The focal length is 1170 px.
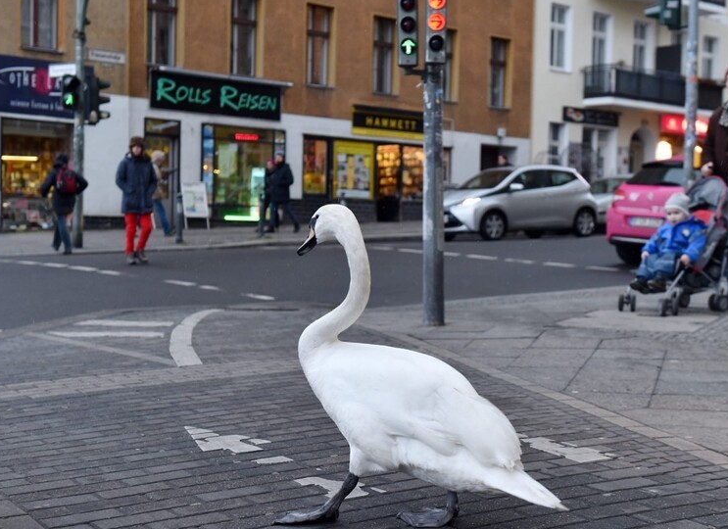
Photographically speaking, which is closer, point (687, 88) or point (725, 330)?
point (725, 330)

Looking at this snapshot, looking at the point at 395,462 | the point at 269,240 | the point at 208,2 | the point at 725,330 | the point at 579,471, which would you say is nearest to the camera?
the point at 395,462

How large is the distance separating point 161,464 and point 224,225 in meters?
24.9

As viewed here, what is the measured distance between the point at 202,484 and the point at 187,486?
0.07 metres

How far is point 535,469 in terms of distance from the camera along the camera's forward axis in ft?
17.5

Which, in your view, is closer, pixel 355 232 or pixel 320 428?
pixel 355 232

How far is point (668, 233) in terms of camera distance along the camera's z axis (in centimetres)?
1129

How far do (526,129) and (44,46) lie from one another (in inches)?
665

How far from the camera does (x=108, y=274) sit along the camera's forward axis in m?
15.7

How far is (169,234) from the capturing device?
1011 inches

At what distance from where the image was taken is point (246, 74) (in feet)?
100

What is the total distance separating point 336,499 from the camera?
14.3 ft

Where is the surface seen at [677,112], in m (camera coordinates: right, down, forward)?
(11.29, -5.48, 41.98)

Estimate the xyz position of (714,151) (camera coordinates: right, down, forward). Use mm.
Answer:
(3366, -1086, 11189)

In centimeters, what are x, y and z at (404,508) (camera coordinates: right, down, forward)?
(16, 98, 469)

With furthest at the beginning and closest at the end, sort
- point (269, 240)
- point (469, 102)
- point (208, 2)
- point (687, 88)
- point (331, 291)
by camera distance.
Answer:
point (469, 102) → point (208, 2) → point (269, 240) → point (687, 88) → point (331, 291)

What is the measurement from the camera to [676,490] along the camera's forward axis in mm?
5043

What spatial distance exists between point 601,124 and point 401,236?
15.8m

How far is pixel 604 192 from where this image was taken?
29.0 meters

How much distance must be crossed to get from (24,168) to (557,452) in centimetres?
2252

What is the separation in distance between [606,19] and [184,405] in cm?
3647

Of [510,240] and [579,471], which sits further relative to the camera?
[510,240]

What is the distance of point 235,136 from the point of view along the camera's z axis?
3038 centimetres
